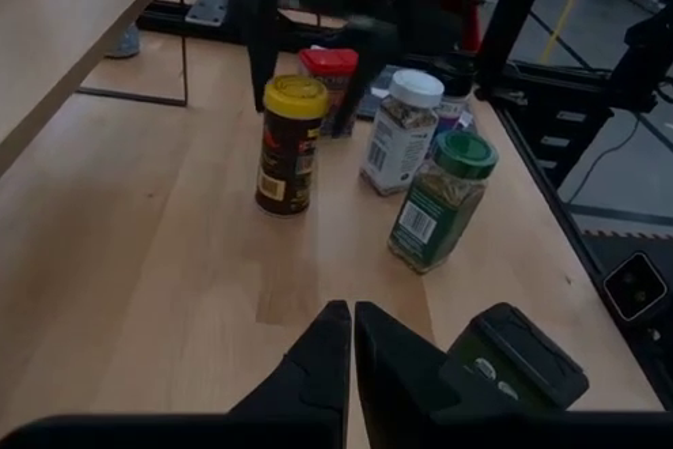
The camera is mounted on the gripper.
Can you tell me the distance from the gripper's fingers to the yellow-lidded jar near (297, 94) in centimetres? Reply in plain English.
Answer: The straight-line distance between the gripper tips and the yellow-lidded jar near (297, 94) is 24.3 centimeters.
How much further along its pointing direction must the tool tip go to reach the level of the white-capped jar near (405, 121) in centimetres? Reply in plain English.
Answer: Ignoring sideways offset, the white-capped jar near (405, 121) is ahead of the fingertips along the approach axis by 29.3 centimeters.
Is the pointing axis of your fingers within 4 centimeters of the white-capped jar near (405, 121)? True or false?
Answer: false
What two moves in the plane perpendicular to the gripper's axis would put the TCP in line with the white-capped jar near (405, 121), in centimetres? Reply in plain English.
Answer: To line the gripper up with the white-capped jar near (405, 121) in its own frame, it should move 6.7 centimeters to the right and 2.7 centimeters up.
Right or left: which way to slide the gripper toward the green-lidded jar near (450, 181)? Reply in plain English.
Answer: To line up with the green-lidded jar near (450, 181), the gripper must shift right.
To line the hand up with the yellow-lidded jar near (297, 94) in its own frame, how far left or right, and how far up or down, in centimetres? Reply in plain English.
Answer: To line the gripper up with the yellow-lidded jar near (297, 94) in its own frame, it should move 2.3 centimeters to the left and 5.0 centimeters up.
